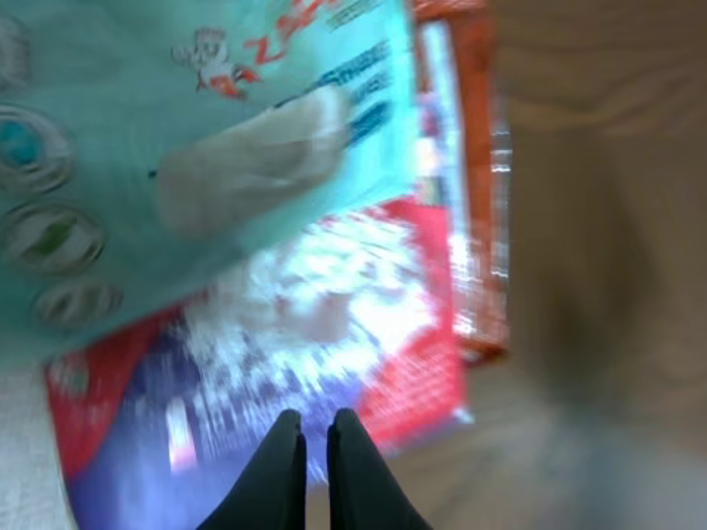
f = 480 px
### How far does the surface at (x=273, y=175) lie from the point of view of this shot? [cm] Tell me briefly.
Estimated at 12.4 cm.

### How far does the surface at (x=663, y=427) lie from the point of view of this shot? [cm] Answer in a sentence.
It's about 42.6 cm away.

### Estimate the distance between the camera and the surface at (x=423, y=161). [cm] Answer in a sentence.
The depth is 15.4 cm.

### Okay, the surface at (x=13, y=412) versus the surface at (x=622, y=346): which one's closer to the camera? Answer in a sentence.
I'd say the surface at (x=13, y=412).

### Along the viewing direction, how far away is the surface at (x=352, y=249)? [cm] Answer in a sentence.
The camera is 13.8 cm from the surface at (x=352, y=249).

### Depth of the surface at (x=377, y=417) from the viewer? [cm] Tell me briefly.
15.0 cm, roughly.

